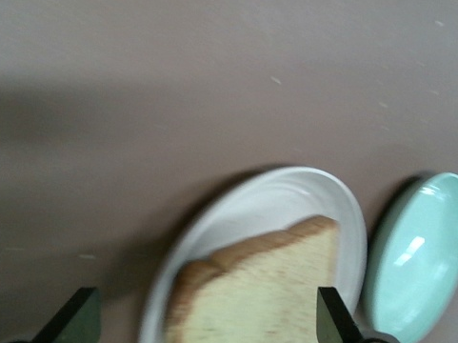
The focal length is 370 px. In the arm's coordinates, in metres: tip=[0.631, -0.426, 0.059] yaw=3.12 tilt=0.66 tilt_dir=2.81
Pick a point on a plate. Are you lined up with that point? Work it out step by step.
Plate: at (421, 246)
Spot straight below the gripper: (145, 236)
Error right in the picture ~ 0.338 m
Error up in the picture ~ -0.125 m
Picture right, in the arm's axes = (cos(yaw), sin(yaw)) = (cos(3.12), sin(3.12)) = (-1.000, 0.022)
Picture up, in the arm's axes = (-sin(yaw), cos(yaw)) = (-0.022, -1.000)
Move = error right * picture right + error up * picture up = 0.338 * (-1.000, 0.022) + (-0.125) * (-0.022, -1.000) = (-0.335, 0.132) m
Target = tip + move = (0.631, -0.426) + (-0.335, 0.132) = (0.296, -0.294) m
Distance to move = sqrt((-0.335)**2 + 0.132**2) = 0.360 m
Lined up (within 0.02 m)? 0.360 >= 0.02, so no
